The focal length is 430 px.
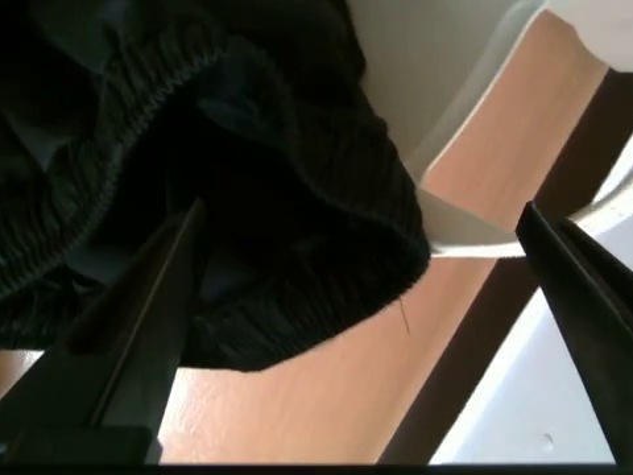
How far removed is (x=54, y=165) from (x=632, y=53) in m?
0.59

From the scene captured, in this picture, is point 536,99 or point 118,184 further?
point 536,99

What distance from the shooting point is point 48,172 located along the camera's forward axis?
16.4 centimetres

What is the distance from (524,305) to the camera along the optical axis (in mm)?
551

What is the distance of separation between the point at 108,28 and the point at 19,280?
0.10 m

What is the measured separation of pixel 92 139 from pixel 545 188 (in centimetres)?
57.8

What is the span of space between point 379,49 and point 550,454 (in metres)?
0.44

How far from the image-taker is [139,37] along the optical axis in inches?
5.83

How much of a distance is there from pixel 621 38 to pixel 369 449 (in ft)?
2.15

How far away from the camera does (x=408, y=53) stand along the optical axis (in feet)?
1.01

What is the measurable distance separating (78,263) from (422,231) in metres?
0.14

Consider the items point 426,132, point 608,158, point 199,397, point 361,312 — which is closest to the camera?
point 361,312

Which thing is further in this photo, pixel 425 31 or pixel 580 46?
pixel 580 46

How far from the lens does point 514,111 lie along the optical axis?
54.2 cm

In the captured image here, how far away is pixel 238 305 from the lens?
171 mm

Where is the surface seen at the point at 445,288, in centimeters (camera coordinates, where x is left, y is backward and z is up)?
(-18.4, -61.1, -7.3)

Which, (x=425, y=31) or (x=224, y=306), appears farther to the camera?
(x=425, y=31)

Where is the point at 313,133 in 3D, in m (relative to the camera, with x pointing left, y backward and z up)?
(0.001, -0.150, 0.036)

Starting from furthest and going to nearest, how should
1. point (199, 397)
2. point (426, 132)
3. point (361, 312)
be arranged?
point (199, 397), point (426, 132), point (361, 312)

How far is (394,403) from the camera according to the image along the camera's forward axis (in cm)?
66.2

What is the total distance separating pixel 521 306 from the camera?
555mm

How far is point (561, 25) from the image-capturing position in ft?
1.68

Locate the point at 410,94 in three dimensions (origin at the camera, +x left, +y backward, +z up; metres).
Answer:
(-0.064, -0.290, 0.097)
